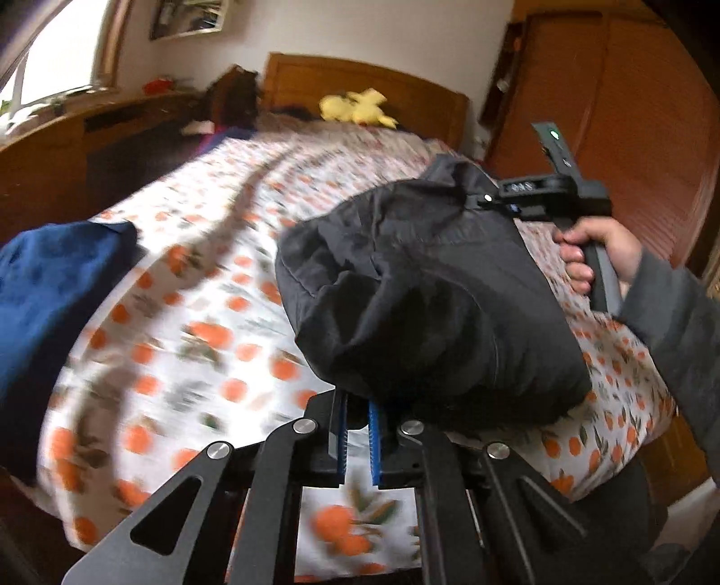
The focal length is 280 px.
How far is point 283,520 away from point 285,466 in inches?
0.73

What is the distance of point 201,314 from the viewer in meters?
0.238

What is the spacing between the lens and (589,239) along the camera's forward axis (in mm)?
199

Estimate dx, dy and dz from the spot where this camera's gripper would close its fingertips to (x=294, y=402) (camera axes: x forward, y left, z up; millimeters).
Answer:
(54, 46, -36)

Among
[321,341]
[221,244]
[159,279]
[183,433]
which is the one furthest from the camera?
[221,244]

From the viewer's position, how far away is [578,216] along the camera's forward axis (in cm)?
20.5

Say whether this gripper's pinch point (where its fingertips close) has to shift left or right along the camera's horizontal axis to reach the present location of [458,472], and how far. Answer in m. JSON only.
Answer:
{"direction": "right", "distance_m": 0.026}

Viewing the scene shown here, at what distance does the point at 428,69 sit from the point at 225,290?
2187 mm

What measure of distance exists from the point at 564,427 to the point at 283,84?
2094mm

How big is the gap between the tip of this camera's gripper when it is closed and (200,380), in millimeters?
139

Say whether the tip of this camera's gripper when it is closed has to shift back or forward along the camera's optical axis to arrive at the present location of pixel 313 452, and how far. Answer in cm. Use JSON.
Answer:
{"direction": "back", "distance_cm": 5.7}

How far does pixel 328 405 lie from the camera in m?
0.097

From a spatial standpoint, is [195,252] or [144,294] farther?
[195,252]

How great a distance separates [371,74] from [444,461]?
211.1cm

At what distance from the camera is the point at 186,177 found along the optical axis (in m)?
0.540

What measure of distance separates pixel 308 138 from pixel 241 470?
54.69 inches

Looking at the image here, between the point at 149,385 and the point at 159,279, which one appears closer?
the point at 149,385

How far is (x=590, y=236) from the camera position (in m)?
0.197

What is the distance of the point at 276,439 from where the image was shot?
0.074 metres

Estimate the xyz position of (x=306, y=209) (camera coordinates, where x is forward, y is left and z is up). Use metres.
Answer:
(0.481, 0.097, 0.170)

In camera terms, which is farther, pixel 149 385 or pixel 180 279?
pixel 180 279

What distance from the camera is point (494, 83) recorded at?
1463mm

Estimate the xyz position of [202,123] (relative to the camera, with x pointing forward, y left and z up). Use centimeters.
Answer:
(115.5, 90.4, 102.5)

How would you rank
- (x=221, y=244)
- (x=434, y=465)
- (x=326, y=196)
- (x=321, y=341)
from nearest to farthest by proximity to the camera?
1. (x=434, y=465)
2. (x=321, y=341)
3. (x=221, y=244)
4. (x=326, y=196)

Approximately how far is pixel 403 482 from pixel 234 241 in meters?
0.369

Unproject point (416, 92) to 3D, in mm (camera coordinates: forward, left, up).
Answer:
(1532, -406, 1495)

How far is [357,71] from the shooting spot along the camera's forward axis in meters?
1.403
